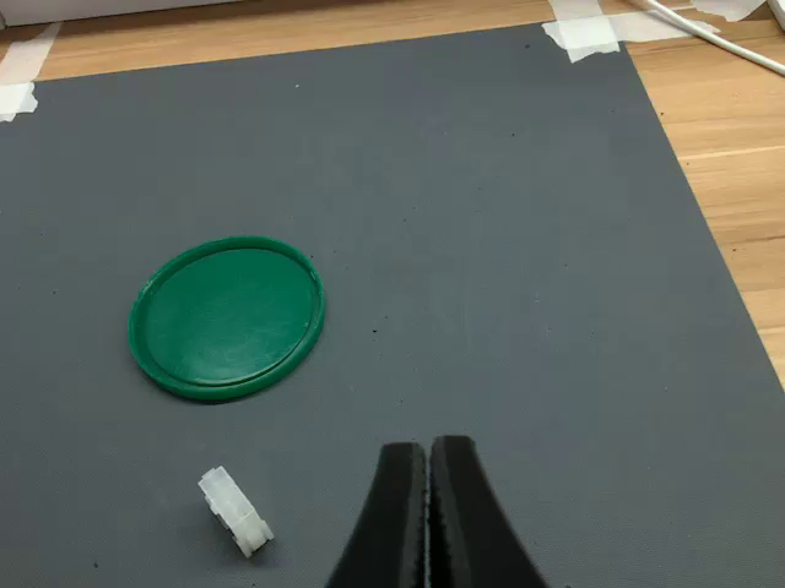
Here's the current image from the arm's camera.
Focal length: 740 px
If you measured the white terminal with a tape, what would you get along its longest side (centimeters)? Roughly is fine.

3 cm

